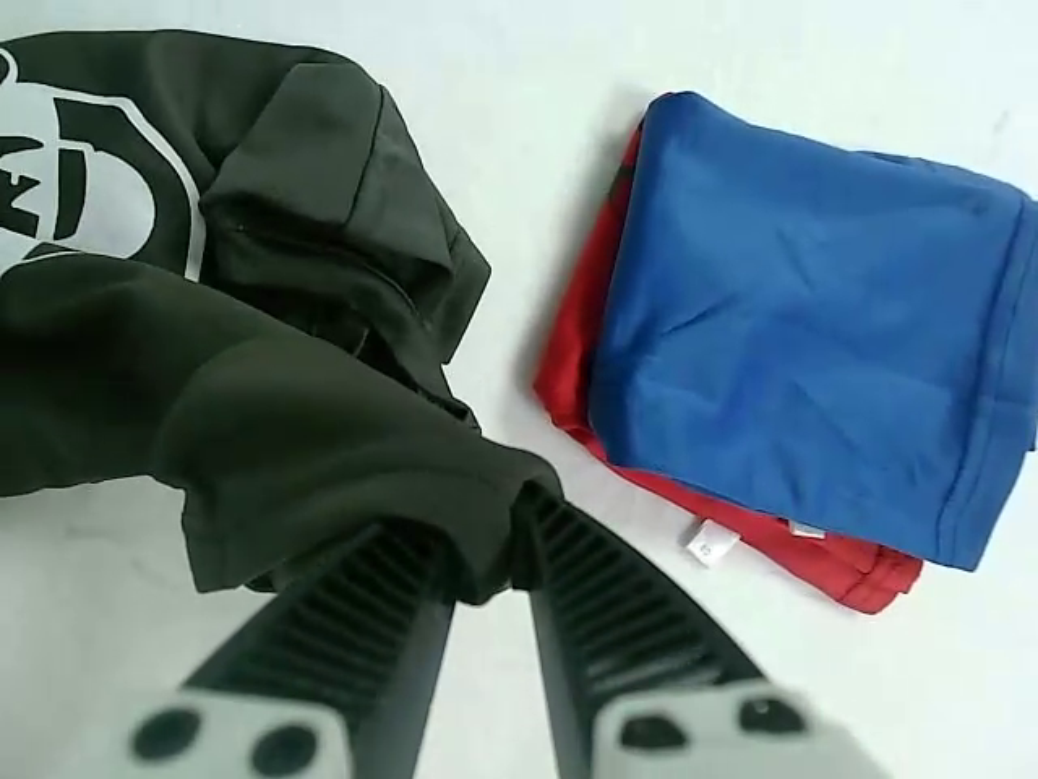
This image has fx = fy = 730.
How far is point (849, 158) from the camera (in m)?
0.268
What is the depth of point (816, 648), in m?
0.287
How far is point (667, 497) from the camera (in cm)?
27.6
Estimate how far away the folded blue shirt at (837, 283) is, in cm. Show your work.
Real size: about 13.7 cm
Opposite edges: (773, 513), (873, 155)
Apparent size = sqrt((873 - 773)^2 + (513 - 155)^2) = 372 px
Depth = focal length * real size / apparent size = 730 * 13.7 / 372 = 26.9 cm
